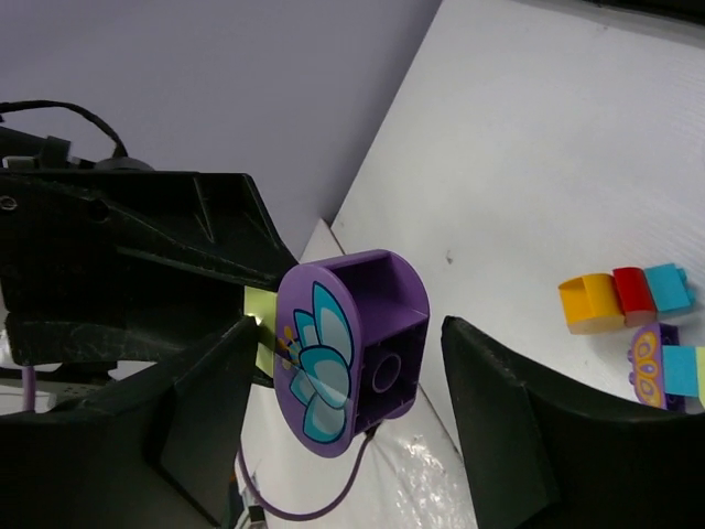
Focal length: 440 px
The image puts point [516, 96] at a depth of 0.48 metres.
The estimated depth of point [535, 375] from the camera is 0.09 metres.
The range from the camera to point [452, 97] is 0.57 metres.
The camera sees point [269, 202] at a depth of 0.76 metres.
The depth of point [477, 83] is 0.53 metres.
Seen from the camera, point [332, 494] lies at a depth of 0.64 metres.
